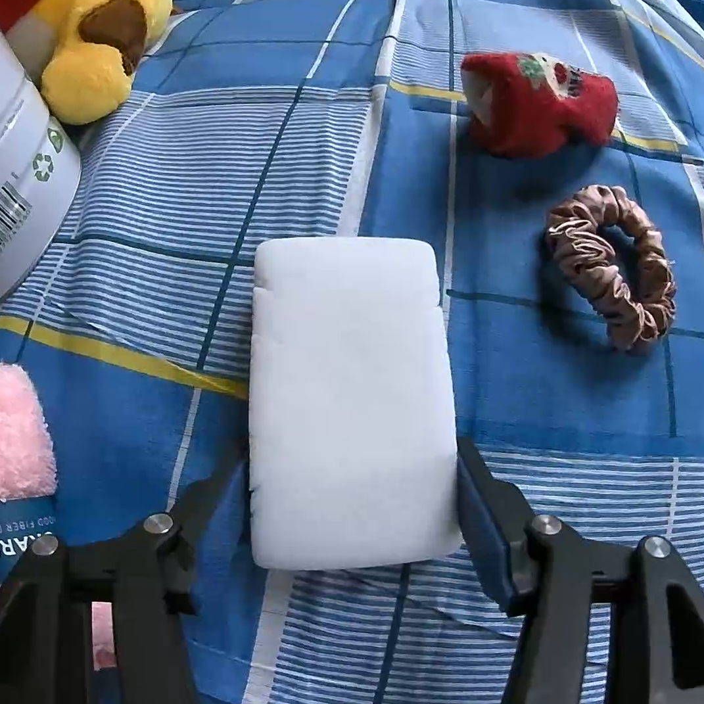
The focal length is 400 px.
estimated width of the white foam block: 2.2 inches
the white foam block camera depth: 4.1 inches
